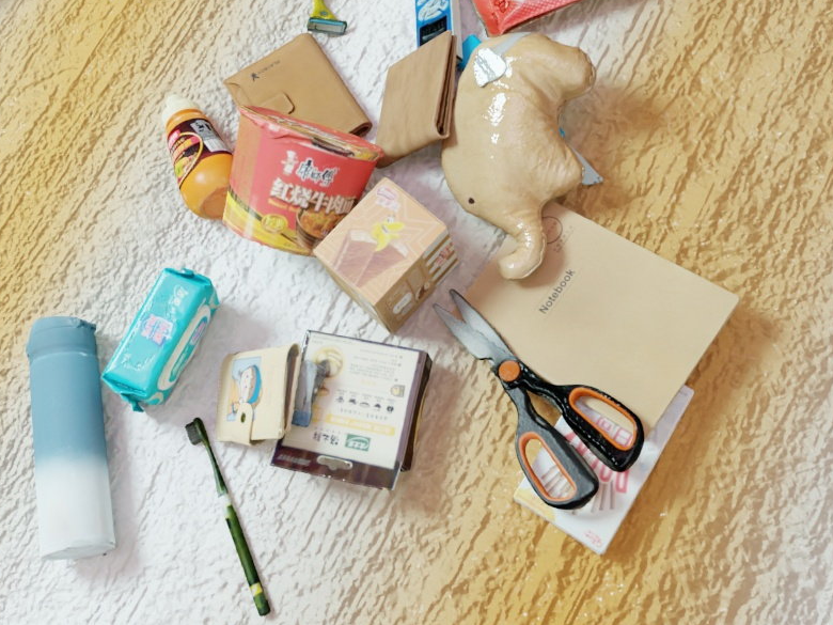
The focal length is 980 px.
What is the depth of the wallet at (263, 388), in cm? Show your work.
Opposite edges: (253, 350), (253, 445)
Real span parallel to the image plane ≈ 8.3 cm
Apparent span = 445 − 350 = 95 px
Distance from the camera = focal length × real span / apparent span = 980 × 8.3 / 95 = 85.6 cm
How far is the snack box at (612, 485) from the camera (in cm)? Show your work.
Opposite edges: (684, 385), (588, 549)
Real span parallel to the image plane ≈ 15.9 cm
Apparent span = √((684 − 588)² + (549 − 385)²) = 190 px
Distance from the camera = focal length × real span / apparent span = 980 × 15.9 / 190 = 82.0 cm
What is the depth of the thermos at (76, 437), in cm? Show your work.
Opposite edges: (58, 316), (78, 558)
Real span parallel to the image plane ≈ 22.0 cm
Apparent span = √((78 − 58)² + (558 − 316)²) = 243 px
Distance from the camera = focal length × real span / apparent span = 980 × 22.0 / 243 = 88.7 cm
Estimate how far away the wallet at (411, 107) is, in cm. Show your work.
Opposite edges: (450, 31), (378, 166)
Real span parallel to the image plane ≈ 14.6 cm
Apparent span = √((450 − 378)² + (166 − 31)²) = 153 px
Distance from the camera = focal length × real span / apparent span = 980 × 14.6 / 153 = 93.5 cm
